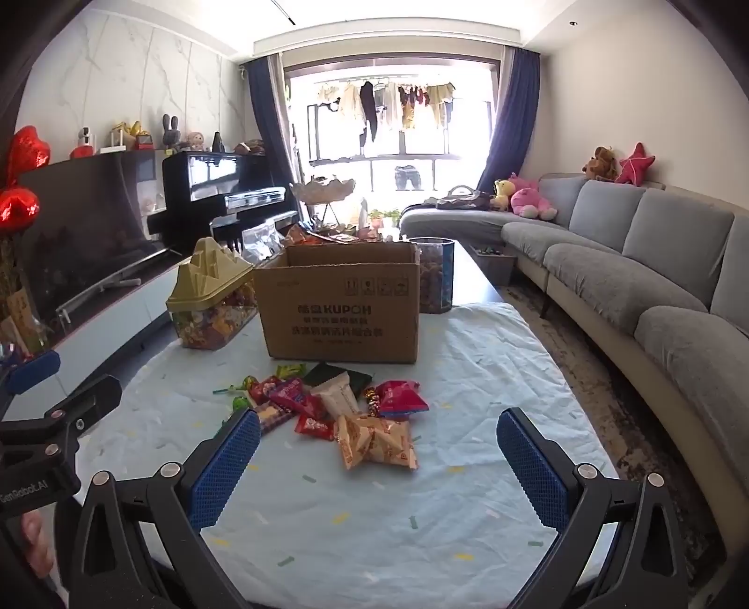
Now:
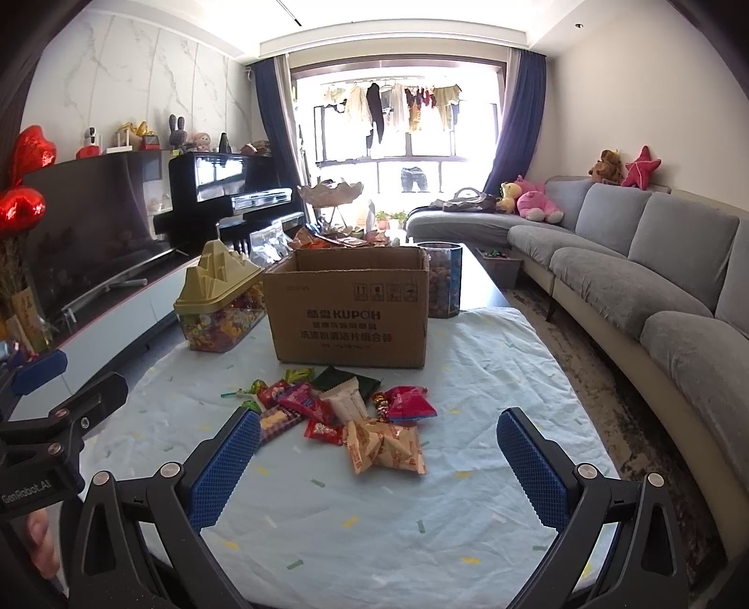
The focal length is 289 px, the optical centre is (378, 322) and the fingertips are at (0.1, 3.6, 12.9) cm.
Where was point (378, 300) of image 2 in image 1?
[369, 294]
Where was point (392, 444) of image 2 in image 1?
[383, 439]
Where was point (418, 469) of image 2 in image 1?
[409, 464]
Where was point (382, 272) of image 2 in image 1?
[372, 266]
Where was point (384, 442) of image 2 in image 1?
[374, 436]
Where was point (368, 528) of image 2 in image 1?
[359, 524]
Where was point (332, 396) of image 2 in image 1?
[323, 391]
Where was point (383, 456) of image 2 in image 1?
[374, 451]
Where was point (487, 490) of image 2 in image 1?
[480, 485]
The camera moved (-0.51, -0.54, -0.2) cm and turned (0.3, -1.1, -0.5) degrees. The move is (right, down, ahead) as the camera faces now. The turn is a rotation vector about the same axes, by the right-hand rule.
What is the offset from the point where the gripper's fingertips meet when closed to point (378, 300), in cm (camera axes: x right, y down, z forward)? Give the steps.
Match in image 1: (369, 294)
Lens distortion: small
With the camera's turn undone = (369, 294) rotated by (-0.3, 1.1, 0.5) degrees = (375, 295)
Shift in y = 295 − 300 = -5 px, too small to triangulate
Depth by eye ≈ 37.7 cm
Right of the camera = (x − centre x) × depth / focal length = (378 − 378) × 37.7 / 289 = 0.0 cm
Down from the camera = (y − centre y) × depth / focal length = (300 − 322) × 37.7 / 289 = -2.9 cm
Offset = (right, down, depth) − fingertips = (0.0, -2.9, 37.7) − (0.1, 3.6, 12.9) = (-0.1, -6.5, 24.8) cm
If I closed now, would that point be between the fingertips? no
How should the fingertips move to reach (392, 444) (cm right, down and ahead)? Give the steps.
Match in image 1: (383, 439)
Lens distortion: small
With the camera's turn undone = (383, 439) rotated by (-0.3, 1.1, 0.5) degrees = (388, 441)
Shift in x = 388 − 392 = -4 px, too small to triangulate
Depth by eye ≈ 26.0 cm
Right of the camera ≈ 1.3 cm
Down from the camera ≈ 11.7 cm
Offset = (right, down, depth) − fingertips = (1.3, 11.7, 26.0) − (0.1, 3.6, 12.9) = (1.2, 8.1, 13.1) cm
If I closed now, would that point be between the fingertips? no
